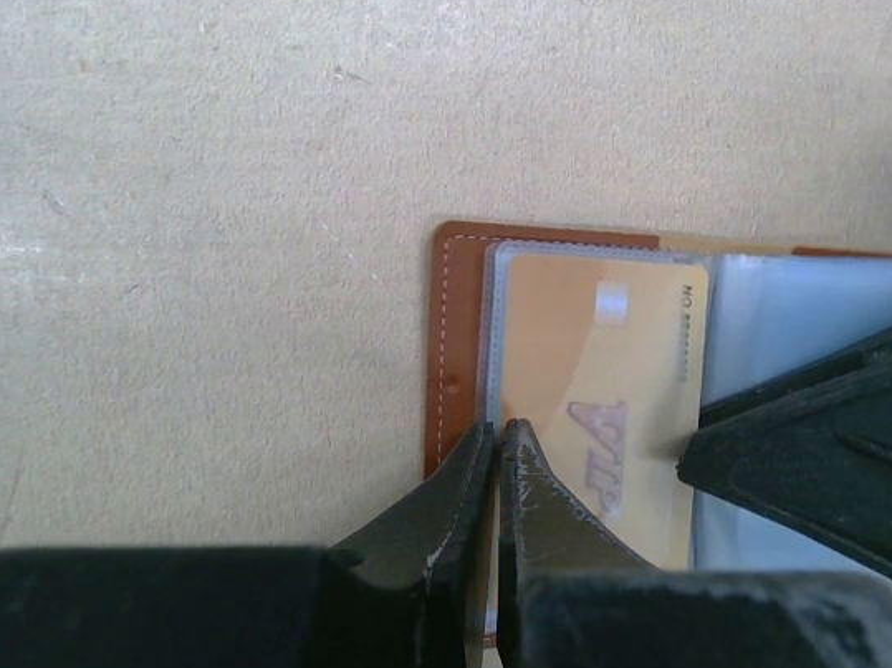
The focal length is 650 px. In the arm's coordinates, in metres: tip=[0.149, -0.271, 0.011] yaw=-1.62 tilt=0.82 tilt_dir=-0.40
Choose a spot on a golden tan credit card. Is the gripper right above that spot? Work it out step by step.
Golden tan credit card: at (598, 334)
Where the gripper would land: (487, 427)
Error right in the picture ≈ 0.026 m
Error up in the picture ≈ 0.022 m
Picture right, in the arm's axes = (cos(yaw), sin(yaw)) = (cos(-1.62), sin(-1.62)) = (-0.049, -0.999)
Picture up, in the arm's axes = (-sin(yaw), cos(yaw)) = (0.999, -0.049)
Move = error right × picture right + error up × picture up = 0.026 × (-0.049, -0.999) + 0.022 × (0.999, -0.049) = (0.021, -0.027) m
Target = tip + move = (0.149, -0.271) + (0.021, -0.027) = (0.170, -0.298) m
Distance to move = √(0.021² + (-0.027)²) = 0.034 m
Lined up (within 0.02 m)? 0.034 ≥ 0.02, so no
